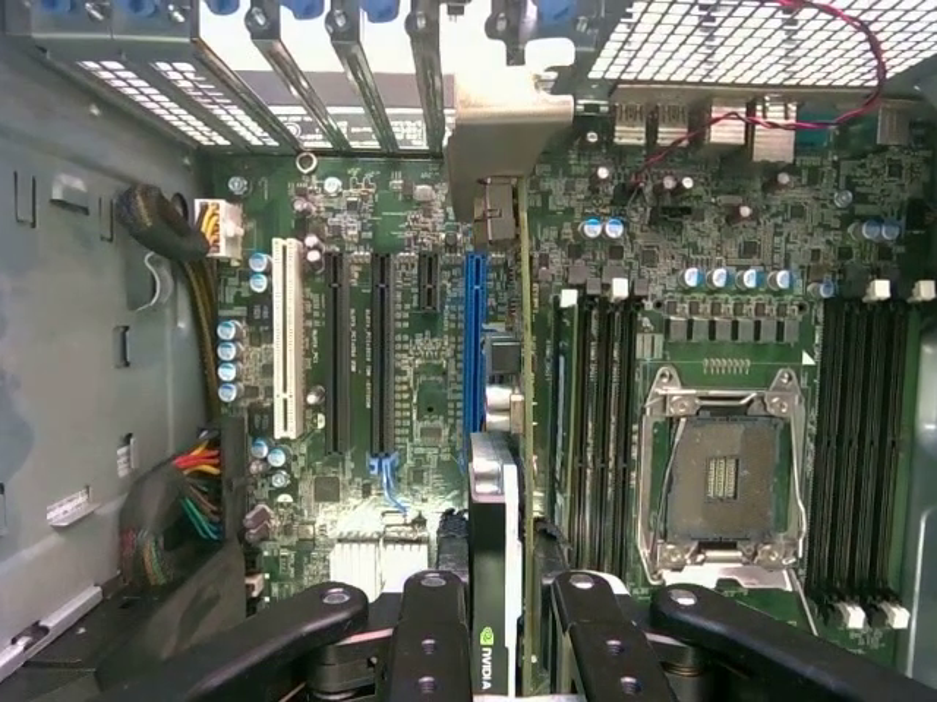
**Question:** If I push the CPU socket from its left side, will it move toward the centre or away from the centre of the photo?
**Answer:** away from the centre

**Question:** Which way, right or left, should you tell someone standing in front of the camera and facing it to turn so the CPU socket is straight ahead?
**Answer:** left

